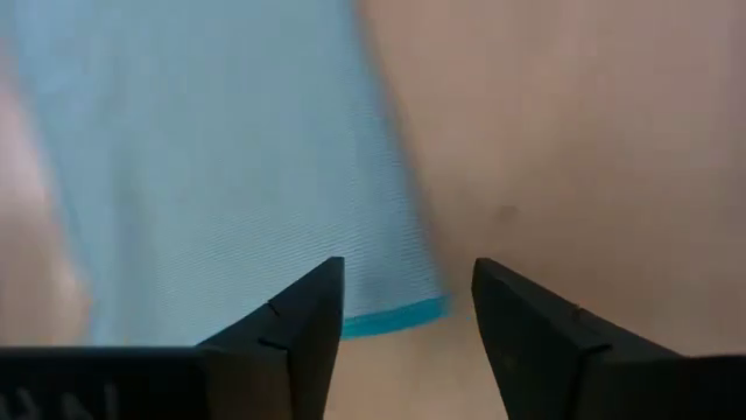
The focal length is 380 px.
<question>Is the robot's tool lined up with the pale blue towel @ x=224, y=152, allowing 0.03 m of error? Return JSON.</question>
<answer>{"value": false}</answer>
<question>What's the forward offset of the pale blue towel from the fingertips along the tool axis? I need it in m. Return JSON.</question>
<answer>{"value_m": 0.057}</answer>
